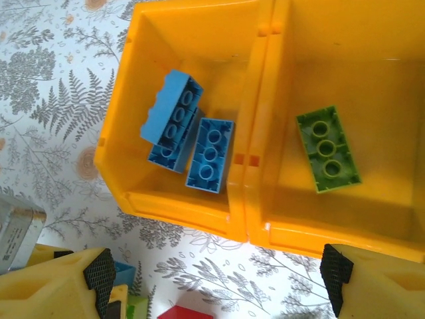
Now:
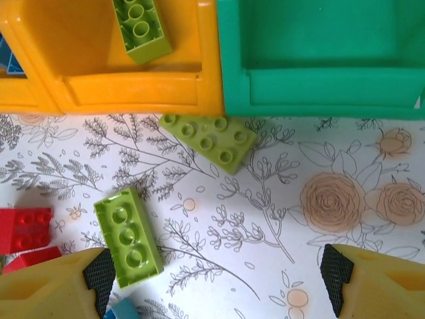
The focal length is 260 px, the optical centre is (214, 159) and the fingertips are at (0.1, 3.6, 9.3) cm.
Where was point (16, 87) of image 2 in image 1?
[212, 216]
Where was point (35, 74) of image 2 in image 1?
[241, 216]
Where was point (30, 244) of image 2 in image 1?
out of view
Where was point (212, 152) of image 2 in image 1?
out of view
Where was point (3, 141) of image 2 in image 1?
[165, 236]
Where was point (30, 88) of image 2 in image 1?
[226, 220]
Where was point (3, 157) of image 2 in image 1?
[165, 253]
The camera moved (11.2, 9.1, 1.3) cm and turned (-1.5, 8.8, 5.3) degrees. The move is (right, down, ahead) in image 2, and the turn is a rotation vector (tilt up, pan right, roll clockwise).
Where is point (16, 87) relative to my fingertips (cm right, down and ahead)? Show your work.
Same point in image 1: (212, 216)
Lens distortion: small
Corrected for the turn = (212, 216) rotated by (1.5, -8.8, -5.3) degrees = (177, 211)
Shift in x = 177 - 16 = 161 px
Pixels from centre = 177 - 214 = -37 px
Depth = (focal length * move right - pixels from centre * move ahead) / shift = (260 * 11.2 - (-37) * 1.3) / 161 = (2912 - (-48.1)) / 161 = 2960.1 / 161 = 18.4 cm
Right of the camera ~ -14.2 cm
Down from the camera ~ -5.2 cm
From the fingertips = (right, down, depth) - fingertips = (-14.2, -5.2, 18.4) - (0.1, 3.6, 9.3) = (-14.3, -8.8, 9.1) cm
Would the fingertips close on that exact spot? no
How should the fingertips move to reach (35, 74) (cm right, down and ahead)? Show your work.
Same point in image 1: (241, 216)
Lens distortion: small
Corrected for the turn = (241, 216) rotated by (1.5, -8.8, -5.3) degrees = (206, 208)
Shift in x = 206 - 35 = 171 px
Pixels from centre = 206 - 214 = -8 px
Depth = (focal length * move right - pixels from centre * move ahead) / shift = (260 * 11.2 - (-8) * 1.3) / 171 = (2912 - (-10.4)) / 171 = 2922.4 / 171 = 17.1 cm
Right of the camera = (x - centre x) * depth / focal length = (35 - 214) * 17.1 / 260 = -11.8 cm
Down from the camera = (y - centre y) * depth / focal length = (74 - 159) * 17.1 / 260 = -5.6 cm
From the fingertips = (right, down, depth) - fingertips = (-11.8, -5.6, 17.1) - (0.1, 3.6, 9.3) = (-11.9, -9.2, 7.8) cm
Would the fingertips close on that exact spot? no
